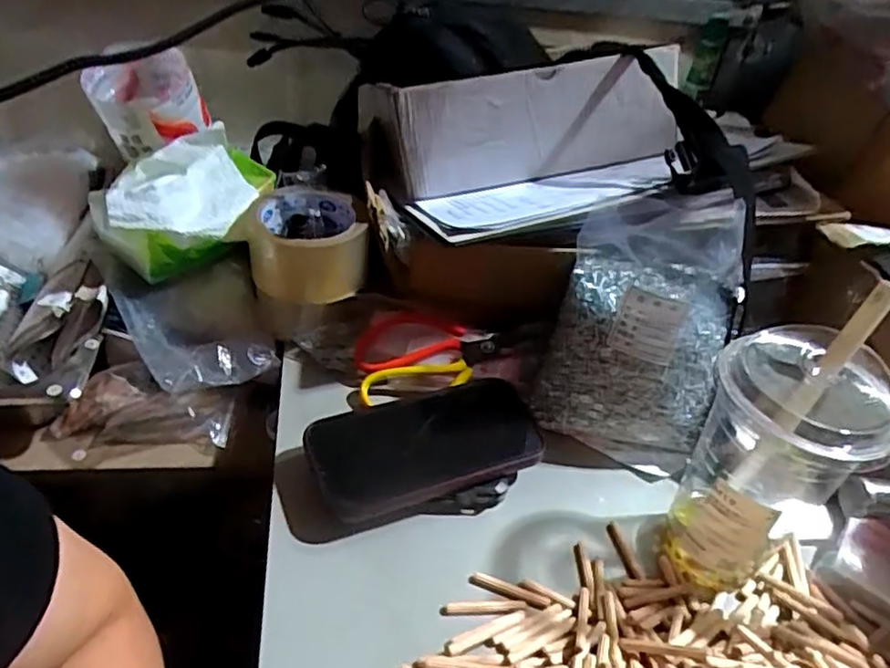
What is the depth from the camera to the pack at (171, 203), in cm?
53.3
